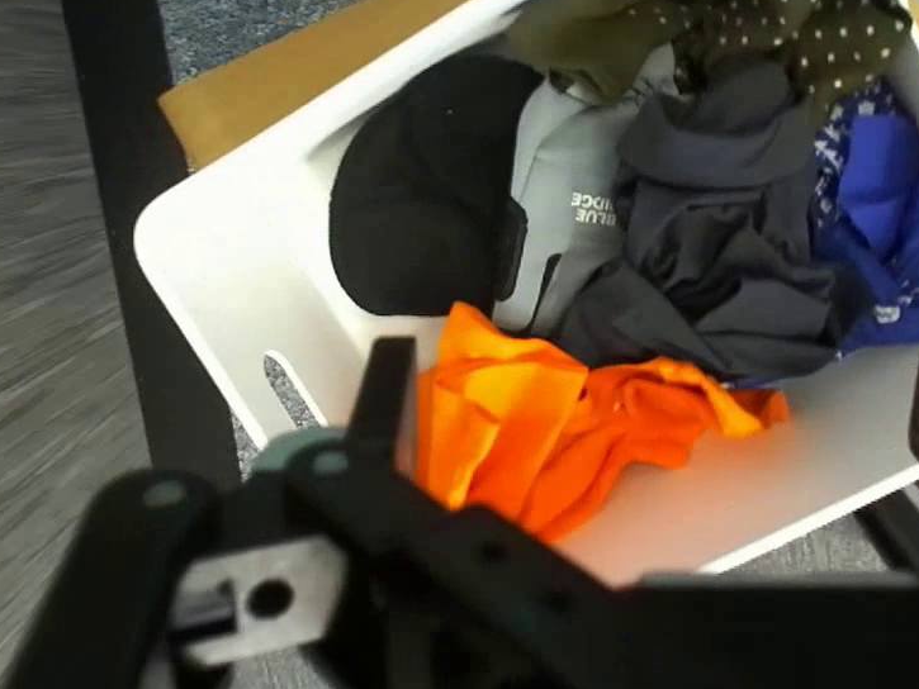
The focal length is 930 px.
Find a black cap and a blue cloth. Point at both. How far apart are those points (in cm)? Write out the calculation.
Black cap: pixel (427, 188), depth ≈ 53.4 cm
Blue cloth: pixel (898, 213), depth ≈ 50.4 cm
Offset in the image plane ≈ 25.8 cm
Depth offset = 53.4 - 50.4 = 3.0 cm
Distance = √(offset in the image plane² + depth offset²) = √(25.8² + 3.0²) = 26.0 cm
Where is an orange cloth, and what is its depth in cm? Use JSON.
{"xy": [543, 426], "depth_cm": 52.6}
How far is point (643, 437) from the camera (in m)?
0.56
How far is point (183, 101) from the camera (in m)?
0.61
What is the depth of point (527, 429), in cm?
52.7
